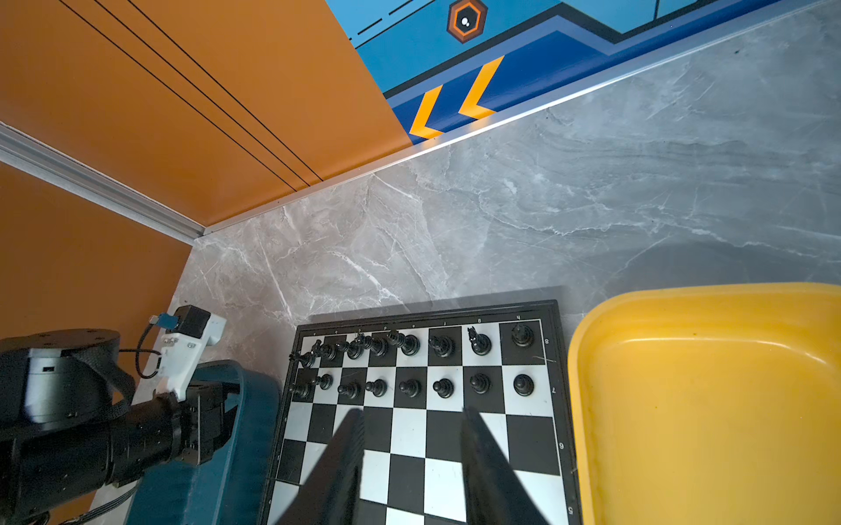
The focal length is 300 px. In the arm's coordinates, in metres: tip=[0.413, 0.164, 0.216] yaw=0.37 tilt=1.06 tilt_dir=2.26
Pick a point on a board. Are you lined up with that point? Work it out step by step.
Board: pixel (413, 485)
Where the gripper would land if it went straight down: (517, 426)
Error right in the image ≈ -0.094 m
Error up in the image ≈ -0.041 m
Image right, in the arm's axes = (cos(yaw), sin(yaw)) = (cos(0.37), sin(0.37)) = (0.932, 0.362)
Image up, in the arm's axes = (-sin(yaw), cos(yaw)) = (-0.362, 0.932)
Move = error right × image right + error up × image up = -0.094 × (0.932, 0.362) + (-0.041) × (-0.362, 0.932) = (-0.073, -0.072) m
Goal = tip + move = (0.413, 0.164) + (-0.073, -0.072) = (0.340, 0.092) m
Distance to move = √((-0.073)² + (-0.072)²) = 0.103 m
Lined up (within 0.02 m)? 0.103 ≥ 0.02, so no
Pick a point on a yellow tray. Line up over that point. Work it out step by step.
Yellow tray: pixel (705, 372)
Where the gripper would land if it went straight down: (517, 426)
Error right in the image ≈ 0.131 m
Error up in the image ≈ 0.030 m
Image right, in the arm's axes = (cos(yaw), sin(yaw)) = (cos(0.37), sin(0.37)) = (0.932, 0.362)
Image up, in the arm's axes = (-sin(yaw), cos(yaw)) = (-0.362, 0.932)
Move = error right × image right + error up × image up = 0.131 × (0.932, 0.362) + 0.030 × (-0.362, 0.932) = (0.111, 0.075) m
Goal = tip + move = (0.413, 0.164) + (0.111, 0.075) = (0.524, 0.239) m
Distance to move = √(0.111² + 0.075²) = 0.134 m
Lined up before the move (within 0.02 m)? 0.134 ≥ 0.02, so no
